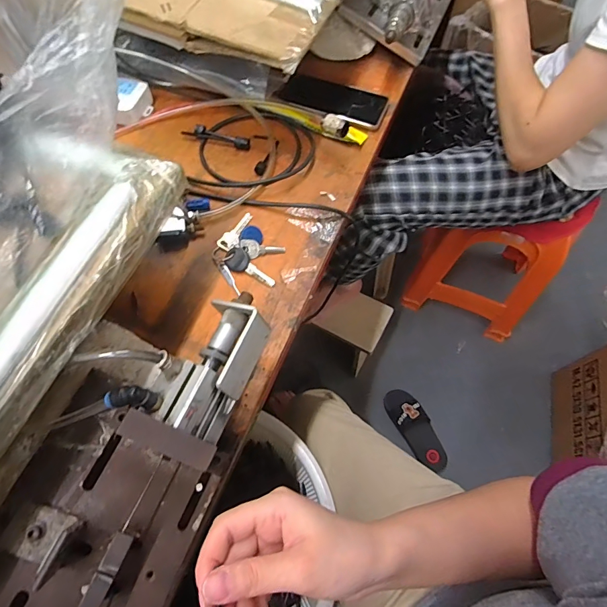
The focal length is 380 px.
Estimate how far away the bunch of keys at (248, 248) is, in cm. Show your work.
Opposite edges: (223, 234), (274, 285)
Actual size parallel to the image plane ≈ 8.9 cm
Apparent size = √((274 - 223)² + (285 - 234)²) = 72 px
Distance from the camera = focal length × actual size / apparent size = 380 × 8.9 / 72 = 47.0 cm
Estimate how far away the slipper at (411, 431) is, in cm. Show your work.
Opposite edges: (391, 390), (443, 470)
Actual size parallel to the image plane ≈ 26.4 cm
Apparent size = √((443 - 391)² + (470 - 390)²) = 95 px
Distance from the camera = focal length × actual size / apparent size = 380 × 26.4 / 95 = 105.6 cm
